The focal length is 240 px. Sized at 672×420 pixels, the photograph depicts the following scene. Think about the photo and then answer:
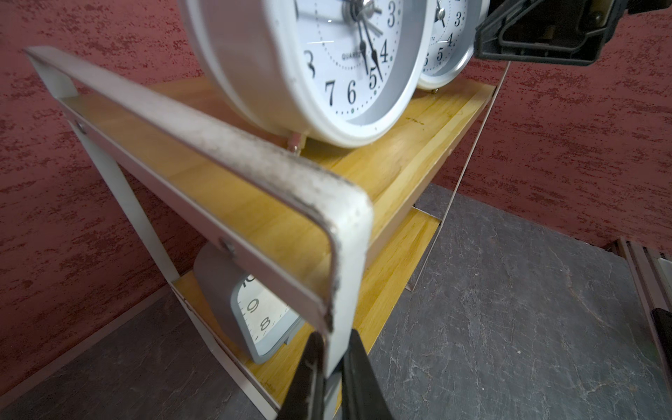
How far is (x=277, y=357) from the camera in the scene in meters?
0.20

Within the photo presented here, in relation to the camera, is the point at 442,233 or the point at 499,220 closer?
the point at 442,233

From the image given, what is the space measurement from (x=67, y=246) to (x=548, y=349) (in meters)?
0.72

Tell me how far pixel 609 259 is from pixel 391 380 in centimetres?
59.7

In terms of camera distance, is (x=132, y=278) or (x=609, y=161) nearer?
(x=132, y=278)

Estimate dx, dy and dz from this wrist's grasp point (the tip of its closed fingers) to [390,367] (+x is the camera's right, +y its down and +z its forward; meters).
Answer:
(0.084, 0.169, 0.252)

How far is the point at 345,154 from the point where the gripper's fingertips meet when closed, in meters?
0.08

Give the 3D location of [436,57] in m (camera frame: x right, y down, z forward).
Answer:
(0.077, -0.105, 0.175)

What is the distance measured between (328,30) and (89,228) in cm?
41.7

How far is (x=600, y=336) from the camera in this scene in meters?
0.40

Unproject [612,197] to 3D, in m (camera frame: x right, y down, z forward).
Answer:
(0.675, -0.024, 0.569)

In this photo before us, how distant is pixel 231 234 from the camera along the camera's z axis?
6.7cm

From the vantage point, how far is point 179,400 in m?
0.30

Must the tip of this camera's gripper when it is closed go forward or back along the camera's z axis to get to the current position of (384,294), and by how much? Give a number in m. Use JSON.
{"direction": "forward", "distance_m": 0.162}

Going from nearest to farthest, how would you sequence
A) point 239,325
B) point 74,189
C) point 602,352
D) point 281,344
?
point 239,325, point 281,344, point 74,189, point 602,352

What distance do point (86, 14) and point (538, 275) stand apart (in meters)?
0.80

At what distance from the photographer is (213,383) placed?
0.32m

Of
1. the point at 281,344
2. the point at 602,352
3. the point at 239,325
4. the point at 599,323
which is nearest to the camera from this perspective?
the point at 239,325

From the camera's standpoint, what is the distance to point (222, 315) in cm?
16.7

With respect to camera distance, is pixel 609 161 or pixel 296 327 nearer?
pixel 296 327

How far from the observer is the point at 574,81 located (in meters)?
0.52

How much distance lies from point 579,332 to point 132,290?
30.34 inches

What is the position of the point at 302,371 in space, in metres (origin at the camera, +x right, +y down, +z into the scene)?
(-0.010, 0.047, 0.072)

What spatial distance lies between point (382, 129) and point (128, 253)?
0.45 metres

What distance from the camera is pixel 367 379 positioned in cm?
6.8

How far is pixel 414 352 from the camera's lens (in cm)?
36.5

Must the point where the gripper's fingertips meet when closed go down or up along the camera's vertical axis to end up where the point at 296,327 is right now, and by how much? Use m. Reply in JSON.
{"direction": "down", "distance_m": 0.052}
